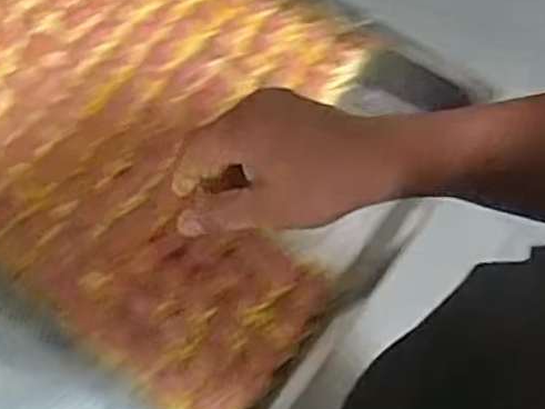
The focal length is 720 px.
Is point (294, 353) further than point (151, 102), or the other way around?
point (151, 102)

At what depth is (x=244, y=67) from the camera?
0.64m

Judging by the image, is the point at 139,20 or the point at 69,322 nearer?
the point at 69,322

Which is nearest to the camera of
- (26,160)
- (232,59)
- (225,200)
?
(225,200)

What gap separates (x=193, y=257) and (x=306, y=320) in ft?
0.31

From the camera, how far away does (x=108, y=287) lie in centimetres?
52.3

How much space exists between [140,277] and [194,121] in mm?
148

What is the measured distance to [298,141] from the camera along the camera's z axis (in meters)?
0.44

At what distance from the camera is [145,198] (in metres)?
0.56

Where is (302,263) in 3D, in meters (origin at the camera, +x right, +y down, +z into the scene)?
(0.020, 0.044, 0.548)

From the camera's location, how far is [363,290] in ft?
1.78

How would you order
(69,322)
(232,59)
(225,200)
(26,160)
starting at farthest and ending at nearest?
(232,59), (26,160), (69,322), (225,200)

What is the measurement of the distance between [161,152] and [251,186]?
152mm

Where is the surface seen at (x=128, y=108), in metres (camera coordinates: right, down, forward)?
(-0.121, -0.081, 0.594)

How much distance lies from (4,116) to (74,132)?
0.06 meters

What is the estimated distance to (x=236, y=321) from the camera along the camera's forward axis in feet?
1.74

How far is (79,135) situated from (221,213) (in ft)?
0.61

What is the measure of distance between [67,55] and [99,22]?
44mm

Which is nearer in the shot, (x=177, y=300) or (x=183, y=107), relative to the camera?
(x=177, y=300)

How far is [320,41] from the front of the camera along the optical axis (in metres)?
0.65

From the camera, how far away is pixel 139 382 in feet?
1.63

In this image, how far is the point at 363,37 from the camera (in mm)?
656

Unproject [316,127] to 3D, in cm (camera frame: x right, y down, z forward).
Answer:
(2.4, -4.5, 43.5)
